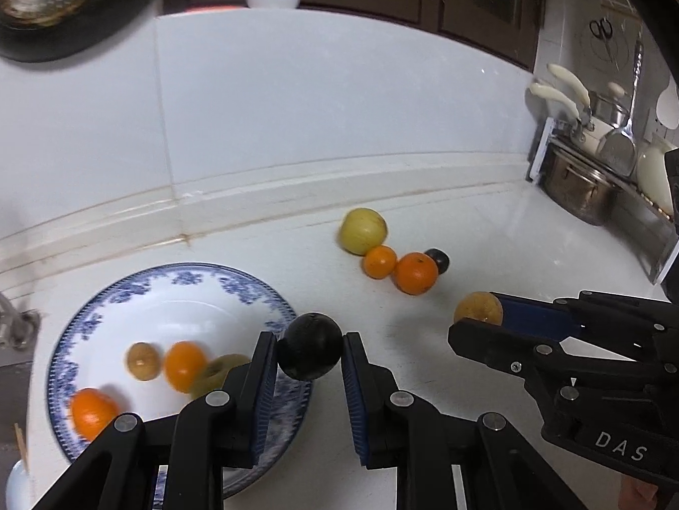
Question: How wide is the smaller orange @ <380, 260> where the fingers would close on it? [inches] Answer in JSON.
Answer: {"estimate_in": 1.3}

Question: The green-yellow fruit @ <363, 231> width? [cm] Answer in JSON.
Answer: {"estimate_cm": 4.5}

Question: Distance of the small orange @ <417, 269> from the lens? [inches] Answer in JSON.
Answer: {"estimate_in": 10.5}

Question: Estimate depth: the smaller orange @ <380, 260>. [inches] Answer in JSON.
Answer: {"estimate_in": 11.2}

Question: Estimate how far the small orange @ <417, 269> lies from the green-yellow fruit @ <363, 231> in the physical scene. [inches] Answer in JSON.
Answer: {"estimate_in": 2.6}

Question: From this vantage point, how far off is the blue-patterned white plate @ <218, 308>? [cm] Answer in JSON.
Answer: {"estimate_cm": 25.3}

